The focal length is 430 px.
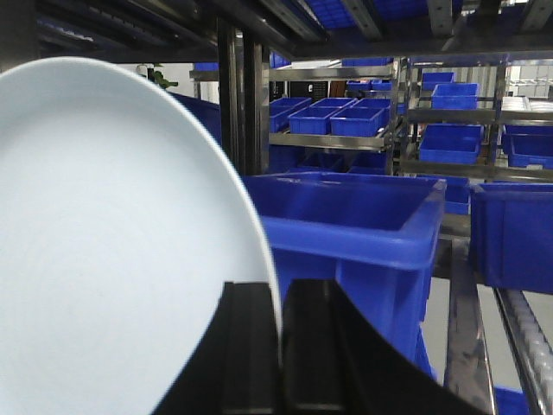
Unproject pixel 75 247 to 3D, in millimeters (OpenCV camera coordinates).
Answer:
(-81, 22, 173)

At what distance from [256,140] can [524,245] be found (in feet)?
1.838

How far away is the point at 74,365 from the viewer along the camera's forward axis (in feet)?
0.573

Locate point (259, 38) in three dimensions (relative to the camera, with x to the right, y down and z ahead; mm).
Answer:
(-36, -332, 923)

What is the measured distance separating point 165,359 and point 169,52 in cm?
114.8

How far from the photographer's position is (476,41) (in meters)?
0.896

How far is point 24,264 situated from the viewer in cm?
18.1

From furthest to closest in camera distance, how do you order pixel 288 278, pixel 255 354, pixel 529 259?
1. pixel 529 259
2. pixel 288 278
3. pixel 255 354

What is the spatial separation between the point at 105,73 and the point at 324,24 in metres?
0.883

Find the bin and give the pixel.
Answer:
(346,226)

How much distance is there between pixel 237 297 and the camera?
0.364 feet

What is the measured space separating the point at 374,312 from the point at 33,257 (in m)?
0.163

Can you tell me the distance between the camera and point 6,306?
0.184 m

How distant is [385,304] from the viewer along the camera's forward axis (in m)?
0.223

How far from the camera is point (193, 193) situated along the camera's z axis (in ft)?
0.499

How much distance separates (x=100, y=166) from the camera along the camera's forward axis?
6.44 inches

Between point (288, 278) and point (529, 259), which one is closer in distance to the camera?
point (288, 278)

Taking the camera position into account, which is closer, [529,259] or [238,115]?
[529,259]
